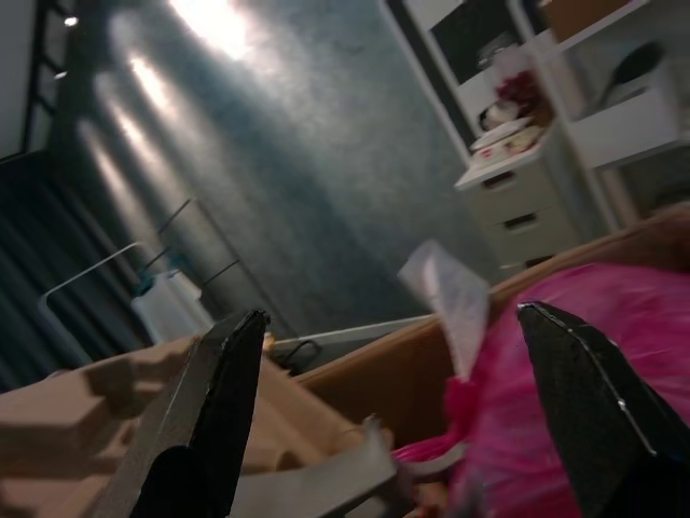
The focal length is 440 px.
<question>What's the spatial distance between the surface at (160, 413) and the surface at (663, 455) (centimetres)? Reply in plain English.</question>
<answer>Approximately 7.8 centimeters.</answer>
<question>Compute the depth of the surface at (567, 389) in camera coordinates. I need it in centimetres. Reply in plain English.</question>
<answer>The depth is 8.8 centimeters.</answer>
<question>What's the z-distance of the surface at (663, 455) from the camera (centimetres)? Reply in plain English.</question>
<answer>6.4 centimeters.</answer>
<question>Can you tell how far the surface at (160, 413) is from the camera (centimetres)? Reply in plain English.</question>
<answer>It's 7.2 centimeters away.</answer>
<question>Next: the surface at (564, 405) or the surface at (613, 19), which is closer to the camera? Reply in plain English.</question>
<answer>The surface at (564, 405).</answer>
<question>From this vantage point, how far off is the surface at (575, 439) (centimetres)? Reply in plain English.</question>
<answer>Estimated at 8.4 centimeters.</answer>
